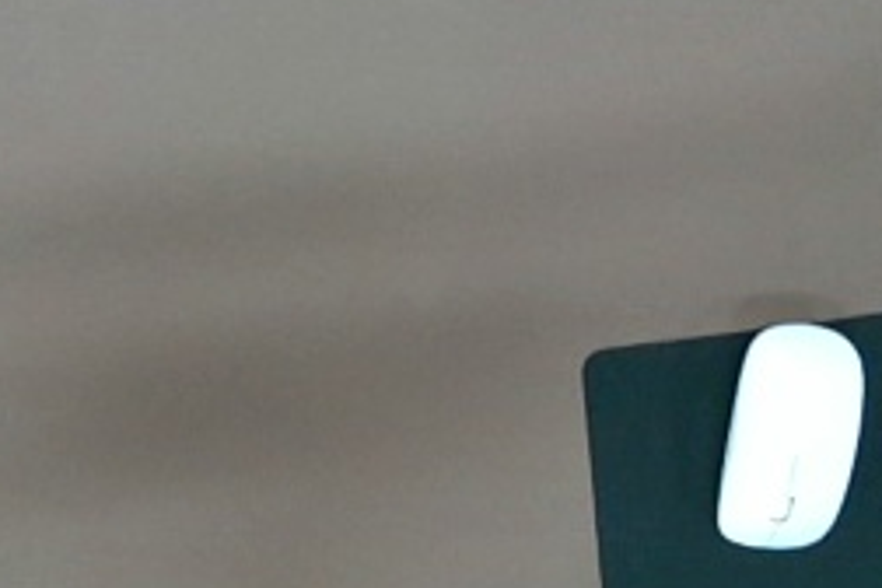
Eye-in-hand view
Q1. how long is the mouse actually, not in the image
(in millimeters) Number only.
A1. 110

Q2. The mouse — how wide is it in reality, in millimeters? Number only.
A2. 59

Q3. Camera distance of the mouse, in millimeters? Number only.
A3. 623

